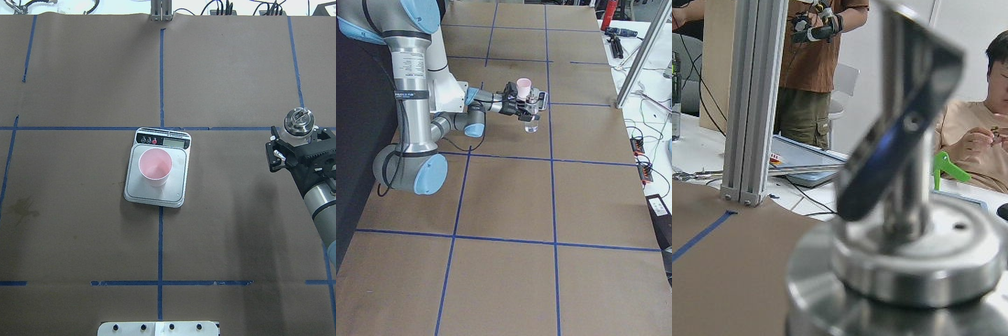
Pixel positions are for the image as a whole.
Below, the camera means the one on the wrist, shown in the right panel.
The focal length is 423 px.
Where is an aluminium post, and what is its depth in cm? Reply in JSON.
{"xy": [756, 82], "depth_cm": 58.7}
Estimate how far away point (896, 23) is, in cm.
13.1
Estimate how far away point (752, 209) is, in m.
0.651
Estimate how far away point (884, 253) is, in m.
0.148
